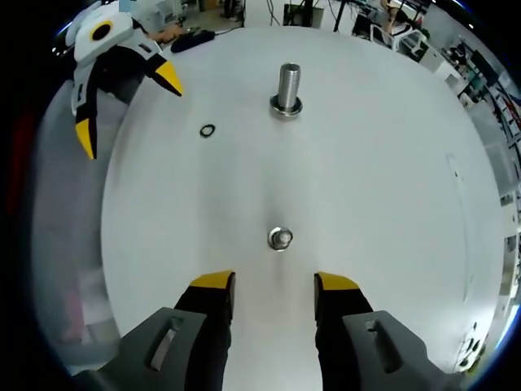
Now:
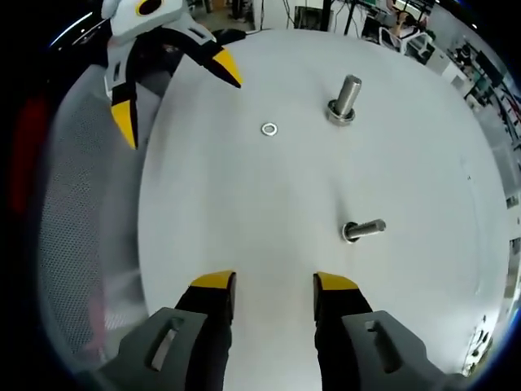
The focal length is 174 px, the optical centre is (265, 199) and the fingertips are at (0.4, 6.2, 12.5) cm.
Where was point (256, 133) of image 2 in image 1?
[196, 135]
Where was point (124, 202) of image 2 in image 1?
[91, 207]
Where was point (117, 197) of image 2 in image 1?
[86, 203]
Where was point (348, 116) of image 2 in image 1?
[294, 108]
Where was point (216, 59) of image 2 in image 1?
[158, 72]
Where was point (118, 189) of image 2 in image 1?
[86, 196]
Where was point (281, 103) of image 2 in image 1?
[225, 103]
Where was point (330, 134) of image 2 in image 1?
[274, 131]
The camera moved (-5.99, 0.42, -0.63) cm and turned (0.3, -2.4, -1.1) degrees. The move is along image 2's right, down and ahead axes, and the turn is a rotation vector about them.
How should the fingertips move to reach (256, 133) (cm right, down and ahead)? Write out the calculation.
Same point in image 1: (196, 135)
Lens distortion: too large to triangulate
Depth ≈ 18.9 cm
Right of the camera ≈ -1.1 cm
Down from the camera ≈ -7.5 cm
Offset = (right, down, depth) − fingertips = (-1.1, -7.5, 18.9) − (0.4, 6.2, 12.5) = (-1.5, -13.7, 6.4) cm
If I closed now, would that point be between the fingertips? no
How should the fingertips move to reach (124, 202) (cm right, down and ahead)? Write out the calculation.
Same point in image 1: (91, 207)
Lens distortion: too large to triangulate
Depth ≈ 17.8 cm
Right of the camera ≈ -19.3 cm
Down from the camera ≈ 0.5 cm
Offset = (right, down, depth) − fingertips = (-19.3, 0.5, 17.8) − (0.4, 6.2, 12.5) = (-19.7, -5.7, 5.3) cm
If I closed now, would that point be between the fingertips? no
